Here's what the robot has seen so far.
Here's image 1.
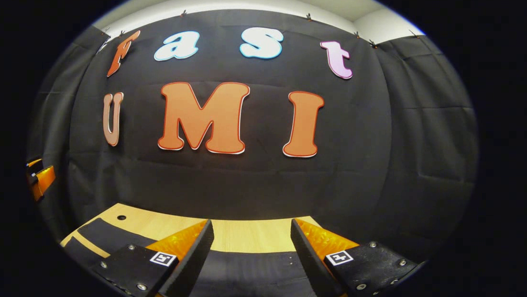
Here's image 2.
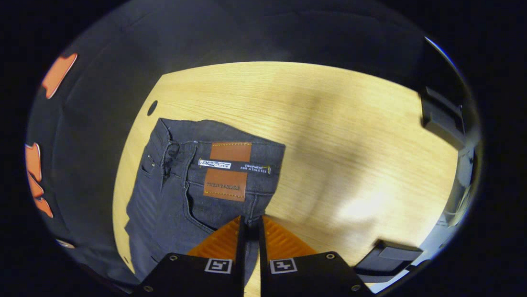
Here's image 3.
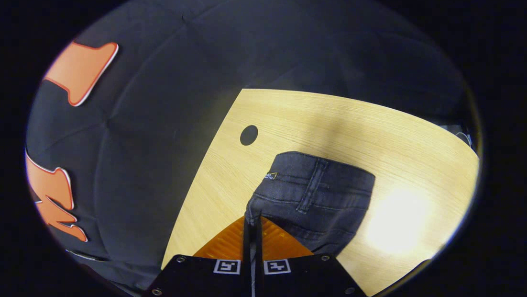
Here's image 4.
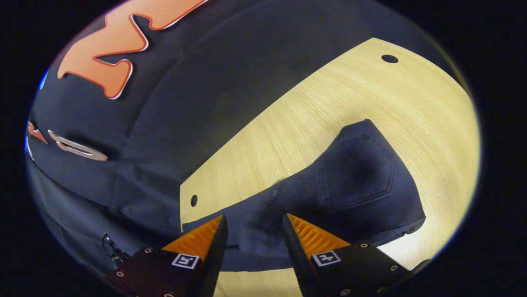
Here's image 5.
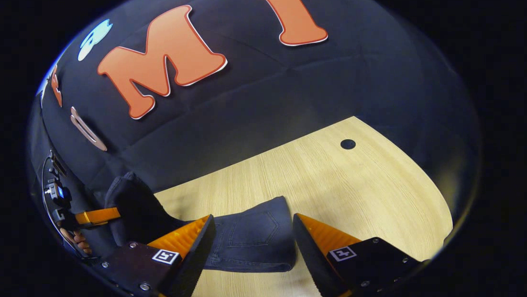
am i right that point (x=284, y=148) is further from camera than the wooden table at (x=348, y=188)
yes
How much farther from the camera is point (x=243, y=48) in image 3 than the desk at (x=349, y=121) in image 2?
23.4 centimeters
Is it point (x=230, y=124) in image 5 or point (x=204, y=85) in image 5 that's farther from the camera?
point (x=230, y=124) in image 5
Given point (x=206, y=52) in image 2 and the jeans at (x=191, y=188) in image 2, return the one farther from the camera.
point (x=206, y=52) in image 2
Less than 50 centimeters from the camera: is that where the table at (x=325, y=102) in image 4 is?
yes
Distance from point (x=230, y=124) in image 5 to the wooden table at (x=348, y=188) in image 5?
40.1 centimeters
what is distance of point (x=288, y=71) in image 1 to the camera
58.2 centimeters
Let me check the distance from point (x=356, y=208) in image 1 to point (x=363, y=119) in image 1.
60.2 centimeters
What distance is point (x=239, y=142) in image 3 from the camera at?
38.3 centimeters
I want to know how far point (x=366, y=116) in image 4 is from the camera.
24.9 centimeters
